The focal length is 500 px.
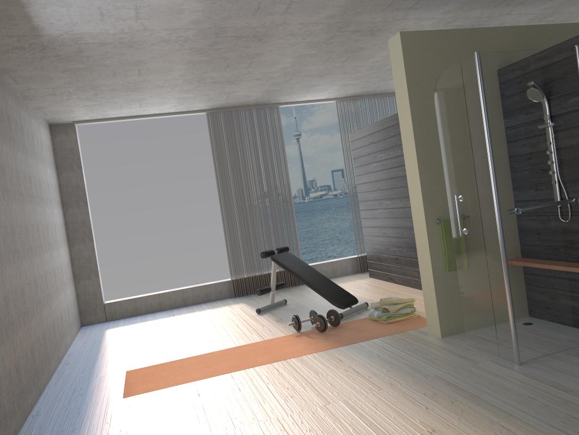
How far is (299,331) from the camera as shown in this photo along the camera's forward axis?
497cm

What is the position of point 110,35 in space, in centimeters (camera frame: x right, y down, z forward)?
(-140, -141, 391)

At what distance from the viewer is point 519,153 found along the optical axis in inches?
131

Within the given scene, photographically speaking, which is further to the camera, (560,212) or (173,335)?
(173,335)

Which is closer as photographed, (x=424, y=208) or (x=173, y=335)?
(x=424, y=208)

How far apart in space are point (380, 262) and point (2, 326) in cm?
486

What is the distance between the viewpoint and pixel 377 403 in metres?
3.05

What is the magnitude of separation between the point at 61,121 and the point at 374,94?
15.1 ft

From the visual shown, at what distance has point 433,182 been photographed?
13.5 feet

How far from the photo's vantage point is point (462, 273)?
3.75 m

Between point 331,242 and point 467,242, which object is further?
point 331,242

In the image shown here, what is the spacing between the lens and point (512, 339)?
131 inches

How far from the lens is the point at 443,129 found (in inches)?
146

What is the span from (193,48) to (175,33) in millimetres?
461

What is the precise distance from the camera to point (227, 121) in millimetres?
7370

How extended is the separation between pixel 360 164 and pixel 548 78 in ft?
12.6

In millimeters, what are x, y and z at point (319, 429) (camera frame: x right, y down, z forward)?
(167, 1191, 2827)

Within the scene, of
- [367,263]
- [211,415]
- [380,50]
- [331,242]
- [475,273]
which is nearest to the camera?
[211,415]

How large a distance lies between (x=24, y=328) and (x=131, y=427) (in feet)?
4.51

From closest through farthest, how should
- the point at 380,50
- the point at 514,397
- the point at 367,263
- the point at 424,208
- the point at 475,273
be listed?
1. the point at 514,397
2. the point at 475,273
3. the point at 424,208
4. the point at 380,50
5. the point at 367,263

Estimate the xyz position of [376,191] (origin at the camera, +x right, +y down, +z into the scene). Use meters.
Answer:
(1.19, -0.35, 6.81)

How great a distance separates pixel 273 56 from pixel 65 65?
196cm

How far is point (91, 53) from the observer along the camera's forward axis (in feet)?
13.9
